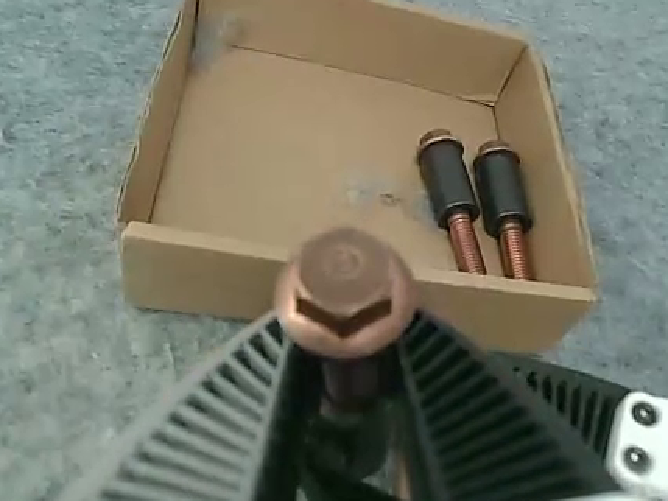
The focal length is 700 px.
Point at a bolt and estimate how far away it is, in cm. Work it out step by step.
Location: (343, 291)
Edge pixels: (300, 346), (408, 272)
Apparent span = sqrt((408 - 300)^2 + (346 - 272)^2) = 131 px
Actual span ≈ 2.1 cm
Distance = focal length * actual span / apparent span = 700 * 2.1 / 131 = 11.2 cm
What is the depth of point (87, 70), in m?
0.309
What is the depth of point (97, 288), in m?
0.239
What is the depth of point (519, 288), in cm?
24.8
